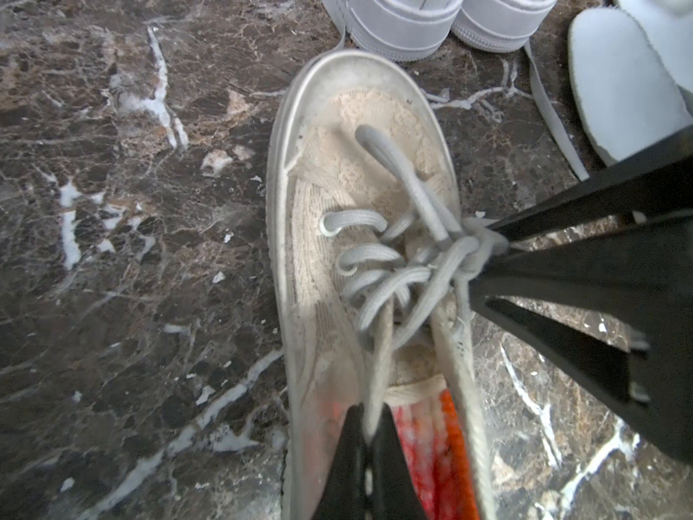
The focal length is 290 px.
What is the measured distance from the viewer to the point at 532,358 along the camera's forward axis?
177 mm

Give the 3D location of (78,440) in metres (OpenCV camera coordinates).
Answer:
(-0.111, 0.070, 0.130)

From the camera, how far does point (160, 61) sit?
165mm

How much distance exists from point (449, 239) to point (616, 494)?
203 millimetres

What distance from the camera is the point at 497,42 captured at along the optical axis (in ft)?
0.647

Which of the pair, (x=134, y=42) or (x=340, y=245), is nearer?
(x=340, y=245)

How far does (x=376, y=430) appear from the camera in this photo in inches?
3.13

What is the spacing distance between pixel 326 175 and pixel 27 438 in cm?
15.8

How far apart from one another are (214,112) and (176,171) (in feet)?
0.127

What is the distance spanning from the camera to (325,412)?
0.096m

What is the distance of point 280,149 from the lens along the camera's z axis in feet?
0.395

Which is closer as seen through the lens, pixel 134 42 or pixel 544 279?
pixel 544 279

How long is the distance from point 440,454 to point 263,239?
0.121 metres

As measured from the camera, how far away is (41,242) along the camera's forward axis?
14.0 cm

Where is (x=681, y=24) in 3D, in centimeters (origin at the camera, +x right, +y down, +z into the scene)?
(29.6, -19.4, 23.5)

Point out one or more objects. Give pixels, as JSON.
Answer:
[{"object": "grey lace knot", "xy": [480, 242]}]

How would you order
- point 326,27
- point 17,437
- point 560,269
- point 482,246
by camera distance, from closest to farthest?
point 560,269 → point 482,246 → point 17,437 → point 326,27

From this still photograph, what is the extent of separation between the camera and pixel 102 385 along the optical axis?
5.32 inches
